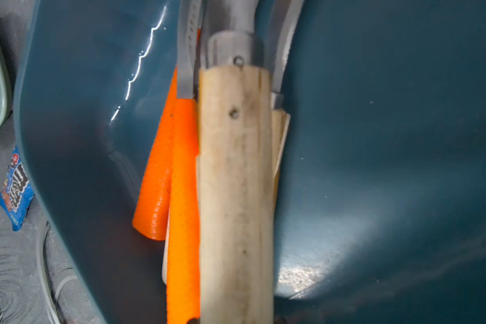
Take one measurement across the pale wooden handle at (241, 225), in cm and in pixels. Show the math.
Actual size ~ 2.0 cm
Edges: (200, 225), (272, 225)
Size in the image = 272 - 200 = 72 px
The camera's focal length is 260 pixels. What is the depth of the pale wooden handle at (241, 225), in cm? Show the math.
Depth = focal length * actual size / size in the image = 260 * 2.0 / 72 = 7.2 cm
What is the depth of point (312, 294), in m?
0.163
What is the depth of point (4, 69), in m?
0.305
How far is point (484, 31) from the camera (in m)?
0.101
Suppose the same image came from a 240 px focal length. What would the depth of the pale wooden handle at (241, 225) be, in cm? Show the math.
Depth = focal length * actual size / size in the image = 240 * 2.0 / 72 = 6.7 cm
